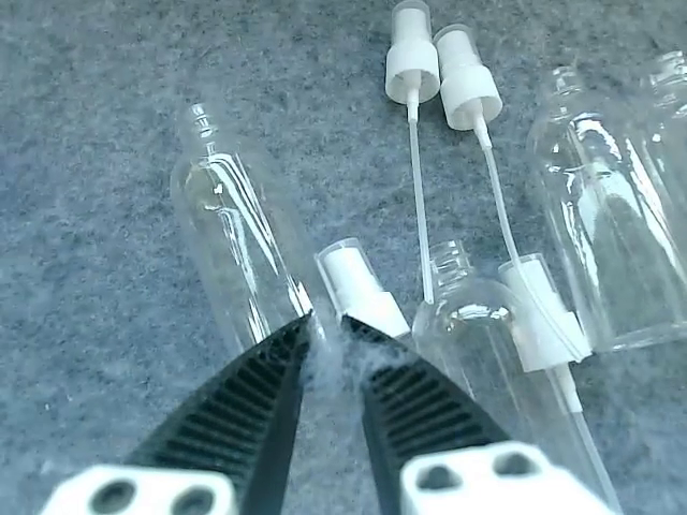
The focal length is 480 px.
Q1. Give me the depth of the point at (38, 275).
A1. 19.8 centimeters

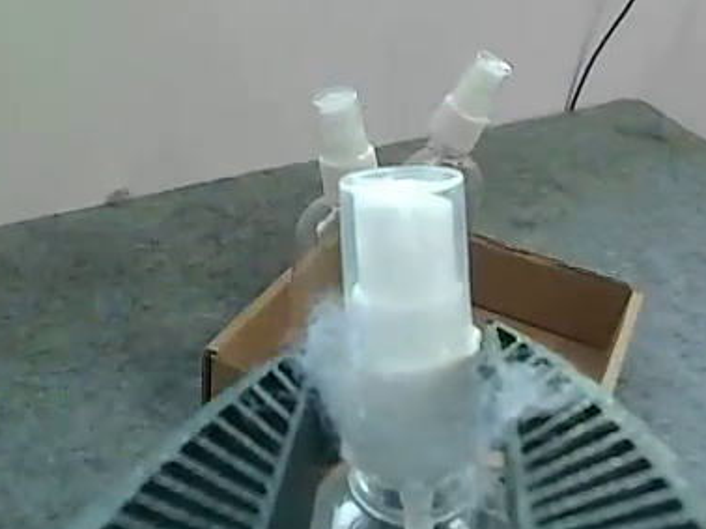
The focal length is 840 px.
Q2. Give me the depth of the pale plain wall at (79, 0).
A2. 43.8 centimeters

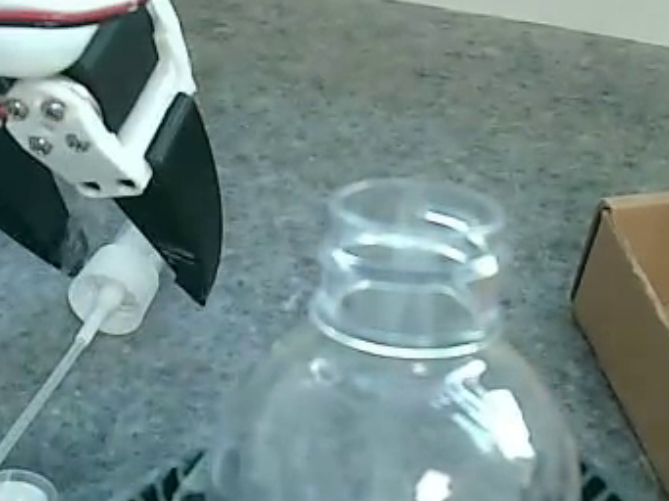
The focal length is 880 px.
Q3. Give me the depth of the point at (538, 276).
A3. 29.1 centimeters

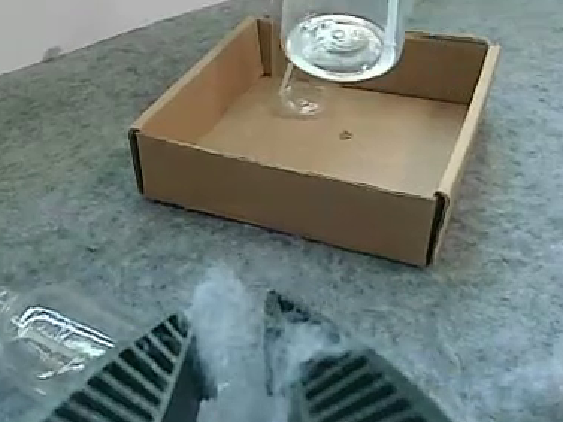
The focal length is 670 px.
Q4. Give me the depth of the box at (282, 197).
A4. 30.8 centimeters

